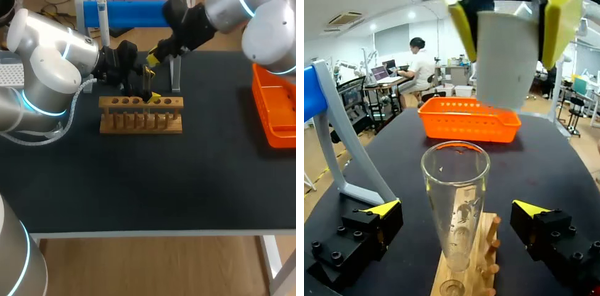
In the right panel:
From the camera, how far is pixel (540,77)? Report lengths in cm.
371.9

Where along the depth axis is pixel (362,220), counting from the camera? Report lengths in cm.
6.1

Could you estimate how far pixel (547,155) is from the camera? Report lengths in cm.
37.1

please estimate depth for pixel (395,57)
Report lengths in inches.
182.5

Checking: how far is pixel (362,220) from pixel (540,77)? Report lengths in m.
5.123

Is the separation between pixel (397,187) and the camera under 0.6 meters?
Yes.

